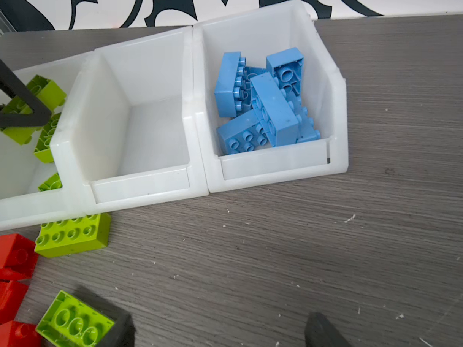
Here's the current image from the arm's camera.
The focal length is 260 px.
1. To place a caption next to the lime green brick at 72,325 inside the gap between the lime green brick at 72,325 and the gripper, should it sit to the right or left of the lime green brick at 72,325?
Right.
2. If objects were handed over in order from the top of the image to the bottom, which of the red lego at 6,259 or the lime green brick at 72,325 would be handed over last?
The lime green brick.
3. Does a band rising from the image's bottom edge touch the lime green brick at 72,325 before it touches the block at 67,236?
Yes.
